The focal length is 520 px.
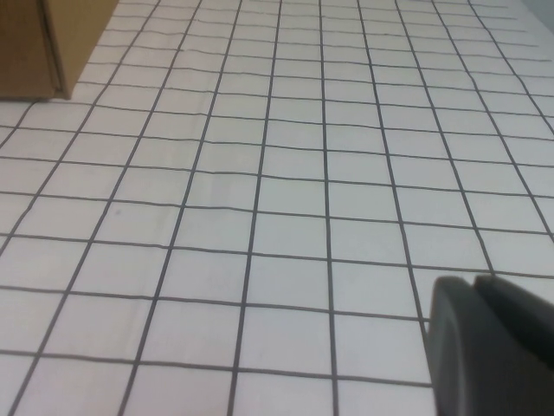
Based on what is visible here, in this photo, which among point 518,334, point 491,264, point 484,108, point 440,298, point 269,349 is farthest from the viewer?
point 484,108

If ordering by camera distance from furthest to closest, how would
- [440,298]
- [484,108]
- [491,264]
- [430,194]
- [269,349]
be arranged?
1. [484,108]
2. [430,194]
3. [491,264]
4. [269,349]
5. [440,298]

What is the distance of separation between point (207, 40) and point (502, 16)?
0.357 m

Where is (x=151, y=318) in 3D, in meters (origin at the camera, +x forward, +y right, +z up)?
(0.273, -0.062, -0.054)

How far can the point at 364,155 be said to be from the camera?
0.396 m

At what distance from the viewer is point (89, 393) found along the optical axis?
0.240 meters

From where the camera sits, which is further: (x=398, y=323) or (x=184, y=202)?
(x=184, y=202)

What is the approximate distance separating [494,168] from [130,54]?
0.347m

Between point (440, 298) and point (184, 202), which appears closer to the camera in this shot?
point (440, 298)

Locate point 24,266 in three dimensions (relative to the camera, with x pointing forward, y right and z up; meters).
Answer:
(0.298, -0.139, -0.030)

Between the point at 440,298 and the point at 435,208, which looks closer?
the point at 440,298

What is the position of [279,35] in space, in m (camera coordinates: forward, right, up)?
(0.562, 0.010, 0.192)

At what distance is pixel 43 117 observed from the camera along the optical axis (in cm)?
41.8

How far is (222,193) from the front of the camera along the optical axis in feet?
1.162

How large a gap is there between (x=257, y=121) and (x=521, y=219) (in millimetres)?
209

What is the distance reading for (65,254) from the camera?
30.6cm

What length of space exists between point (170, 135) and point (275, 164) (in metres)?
0.088

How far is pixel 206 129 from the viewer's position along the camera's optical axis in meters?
0.415

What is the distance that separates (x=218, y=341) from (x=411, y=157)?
0.707ft

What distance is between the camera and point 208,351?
25.9 cm

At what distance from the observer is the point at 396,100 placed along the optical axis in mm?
463

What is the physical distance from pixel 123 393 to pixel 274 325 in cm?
8.0

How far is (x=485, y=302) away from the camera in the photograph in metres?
0.099
